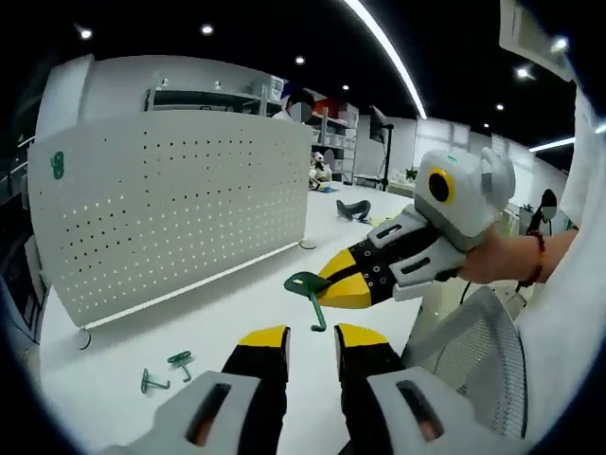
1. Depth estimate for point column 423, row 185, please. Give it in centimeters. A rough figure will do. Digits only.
14
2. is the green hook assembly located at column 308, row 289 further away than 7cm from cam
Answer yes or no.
Yes
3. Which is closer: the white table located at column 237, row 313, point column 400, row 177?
white table located at column 237, row 313
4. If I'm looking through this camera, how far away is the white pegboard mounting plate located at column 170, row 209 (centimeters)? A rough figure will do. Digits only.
31
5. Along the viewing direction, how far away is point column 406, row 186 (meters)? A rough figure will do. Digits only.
2.97
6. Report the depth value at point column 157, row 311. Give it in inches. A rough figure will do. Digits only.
12
